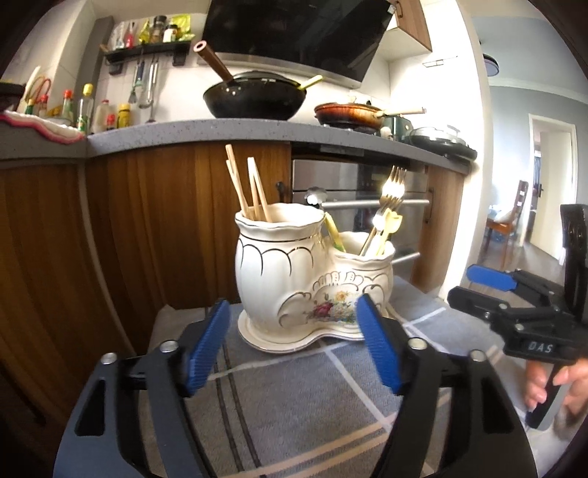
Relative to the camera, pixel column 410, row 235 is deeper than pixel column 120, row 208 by 17.5 inches.
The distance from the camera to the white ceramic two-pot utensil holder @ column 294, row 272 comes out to 7.5 inches.
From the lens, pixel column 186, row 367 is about 2.5 inches away.
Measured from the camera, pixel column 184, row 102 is 30.1 inches away.
